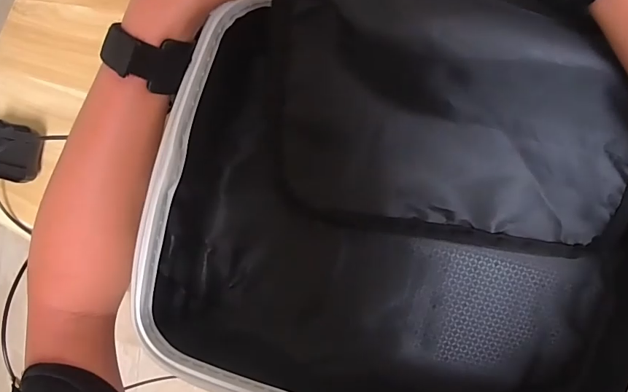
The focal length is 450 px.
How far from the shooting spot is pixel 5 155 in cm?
34.1

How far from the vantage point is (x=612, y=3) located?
171 mm

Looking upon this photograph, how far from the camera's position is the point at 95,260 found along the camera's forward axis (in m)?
0.27

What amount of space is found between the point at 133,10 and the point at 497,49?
0.23 metres

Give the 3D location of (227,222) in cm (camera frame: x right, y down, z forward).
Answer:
(-6.4, 2.0, 32.5)

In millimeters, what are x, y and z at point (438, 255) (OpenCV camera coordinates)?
(86, 42, 303)

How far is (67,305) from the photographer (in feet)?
0.89

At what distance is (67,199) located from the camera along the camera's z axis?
265 mm

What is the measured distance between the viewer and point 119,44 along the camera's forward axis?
0.785ft

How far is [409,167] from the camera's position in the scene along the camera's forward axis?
302mm

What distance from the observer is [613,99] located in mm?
235

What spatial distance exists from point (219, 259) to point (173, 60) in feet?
0.49

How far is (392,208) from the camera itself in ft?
1.02

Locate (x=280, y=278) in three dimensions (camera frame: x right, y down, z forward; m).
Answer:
(-0.025, 0.060, 0.324)
